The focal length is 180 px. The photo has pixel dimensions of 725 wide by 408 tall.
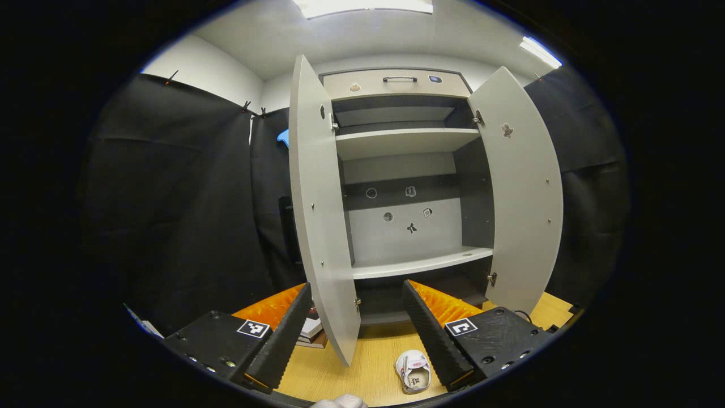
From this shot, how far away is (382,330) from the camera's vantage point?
1.775ft

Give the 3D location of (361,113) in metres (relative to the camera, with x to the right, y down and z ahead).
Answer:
(0.000, -0.407, 0.603)

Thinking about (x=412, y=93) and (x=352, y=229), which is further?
(x=352, y=229)

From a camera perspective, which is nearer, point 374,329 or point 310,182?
point 310,182

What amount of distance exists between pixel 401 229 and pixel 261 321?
0.663m

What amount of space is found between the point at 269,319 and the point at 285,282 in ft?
3.452

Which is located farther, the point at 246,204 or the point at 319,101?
the point at 246,204

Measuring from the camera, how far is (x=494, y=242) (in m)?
0.456

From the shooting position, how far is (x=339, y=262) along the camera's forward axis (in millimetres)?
364

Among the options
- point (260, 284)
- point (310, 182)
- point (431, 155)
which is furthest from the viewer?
point (260, 284)

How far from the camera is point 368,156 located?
0.692m

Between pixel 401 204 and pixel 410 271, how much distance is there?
31.8 cm

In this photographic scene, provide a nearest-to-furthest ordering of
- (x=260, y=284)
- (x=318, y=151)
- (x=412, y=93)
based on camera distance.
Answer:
(x=318, y=151)
(x=412, y=93)
(x=260, y=284)

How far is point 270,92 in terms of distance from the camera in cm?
135.9

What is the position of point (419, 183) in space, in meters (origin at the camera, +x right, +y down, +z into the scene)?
(0.235, -0.107, 0.697)

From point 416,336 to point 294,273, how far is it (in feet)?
2.516

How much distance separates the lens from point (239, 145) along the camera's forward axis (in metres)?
0.867

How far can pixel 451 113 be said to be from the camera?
24.15 inches

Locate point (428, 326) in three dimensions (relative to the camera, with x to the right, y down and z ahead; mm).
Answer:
(42, 84, 84)

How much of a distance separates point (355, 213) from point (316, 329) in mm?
528

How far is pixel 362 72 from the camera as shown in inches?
18.38

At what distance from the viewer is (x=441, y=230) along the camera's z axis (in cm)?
69.9

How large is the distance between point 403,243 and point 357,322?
396mm
